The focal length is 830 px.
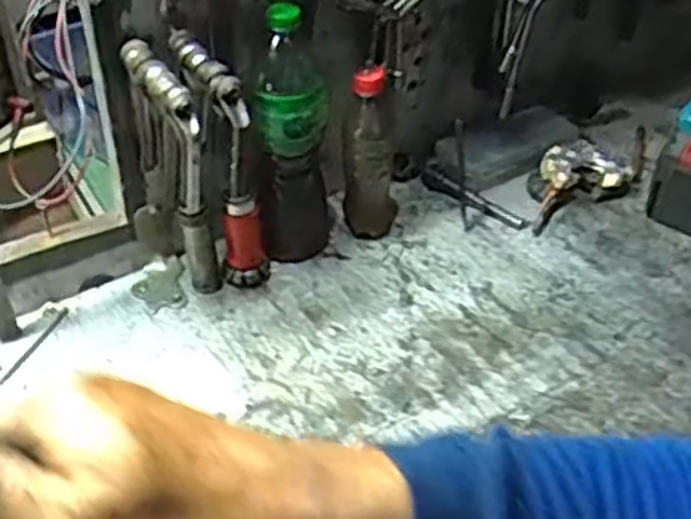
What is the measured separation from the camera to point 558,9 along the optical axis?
38.69 inches

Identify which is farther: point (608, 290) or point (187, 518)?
point (608, 290)

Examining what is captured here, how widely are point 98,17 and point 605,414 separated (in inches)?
21.44

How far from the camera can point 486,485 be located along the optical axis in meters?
0.33

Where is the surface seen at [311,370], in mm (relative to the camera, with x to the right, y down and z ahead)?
(-33, 102, 769)

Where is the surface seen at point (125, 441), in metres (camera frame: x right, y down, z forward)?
(-0.074, 0.061, 0.275)

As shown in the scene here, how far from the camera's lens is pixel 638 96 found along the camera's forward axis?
44.11 inches

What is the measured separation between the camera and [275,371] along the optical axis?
30.18 inches

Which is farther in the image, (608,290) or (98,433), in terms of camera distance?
(608,290)

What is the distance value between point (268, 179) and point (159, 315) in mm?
175

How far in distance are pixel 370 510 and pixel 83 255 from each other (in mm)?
595

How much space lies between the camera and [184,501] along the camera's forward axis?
274 mm

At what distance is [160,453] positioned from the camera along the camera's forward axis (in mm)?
279

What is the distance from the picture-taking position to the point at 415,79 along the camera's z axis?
931mm

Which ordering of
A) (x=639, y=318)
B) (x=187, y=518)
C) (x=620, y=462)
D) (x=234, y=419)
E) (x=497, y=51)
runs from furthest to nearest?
(x=497, y=51)
(x=639, y=318)
(x=234, y=419)
(x=620, y=462)
(x=187, y=518)

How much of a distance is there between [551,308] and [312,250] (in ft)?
0.80

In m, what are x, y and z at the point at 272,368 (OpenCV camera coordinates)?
(-0.068, 0.101, 0.769)

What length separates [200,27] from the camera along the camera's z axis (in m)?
0.74

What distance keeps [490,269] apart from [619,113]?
35.2 centimetres

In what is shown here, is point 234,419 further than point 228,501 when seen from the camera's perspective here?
Yes

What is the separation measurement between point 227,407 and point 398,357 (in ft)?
0.54

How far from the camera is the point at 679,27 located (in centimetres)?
109.9

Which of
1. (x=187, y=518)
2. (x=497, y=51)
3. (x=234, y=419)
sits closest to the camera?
(x=187, y=518)
